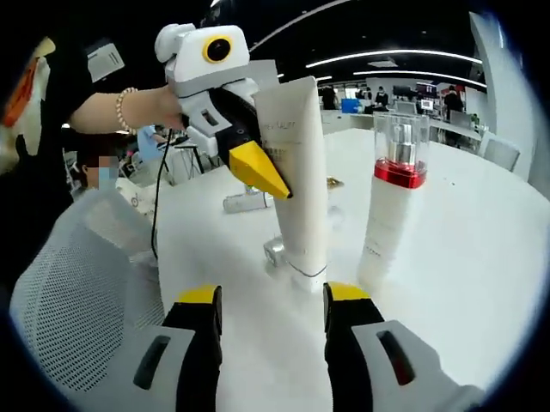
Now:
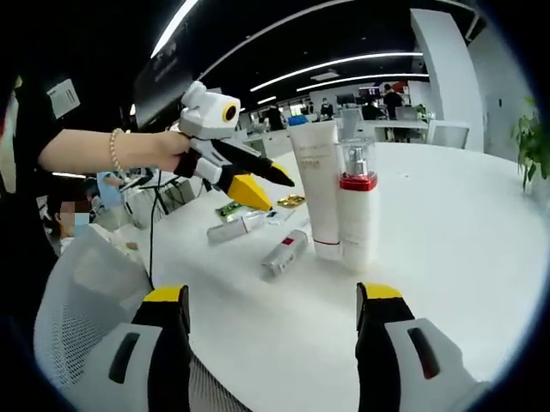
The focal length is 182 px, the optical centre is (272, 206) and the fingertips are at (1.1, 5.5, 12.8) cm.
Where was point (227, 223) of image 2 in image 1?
[247, 194]
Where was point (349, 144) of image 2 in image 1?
[397, 117]
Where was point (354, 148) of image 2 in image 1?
[402, 123]
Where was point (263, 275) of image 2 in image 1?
[264, 261]
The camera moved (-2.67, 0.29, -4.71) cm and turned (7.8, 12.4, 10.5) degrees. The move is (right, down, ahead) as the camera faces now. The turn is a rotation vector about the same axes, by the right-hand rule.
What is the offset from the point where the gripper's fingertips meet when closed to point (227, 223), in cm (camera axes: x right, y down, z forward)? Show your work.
In image 1: (247, 194)
Lens distortion: small
Without the rotation = (247, 194) rotated by (-7.8, -12.4, -10.5) degrees = (205, 228)
Disparity in x = 205 - 227 = -22 px
Pixels from centre = 205 - 272 = -67 px
Depth = (focal length * move right - pixels from centre * move ahead) / disparity = (182 * (-2.67) - (-67) * (-4.71)) / (-22) = (-485.94 - 315.57) / (-22) = -801.51 / (-22) = 36.4 cm
Right of the camera: about -9.2 cm
Down from the camera: about 3.5 cm
From the fingertips = (right, down, depth) - fingertips = (-9.2, 3.5, 36.4) - (1.1, 5.5, 12.8) = (-10.3, -2.0, 23.6) cm
Between the fingers? no
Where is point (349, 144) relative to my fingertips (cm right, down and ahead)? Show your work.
In image 1: (397, 117)
Lens distortion: too large to triangulate
Estimated depth: about 15.8 cm
Right of the camera: about 7.5 cm
Down from the camera: about -6.0 cm
From the fingertips = (right, down, depth) - fingertips = (7.5, -6.0, 15.8) - (1.1, 5.5, 12.8) = (6.4, -11.5, 3.0) cm
Between the fingers? no
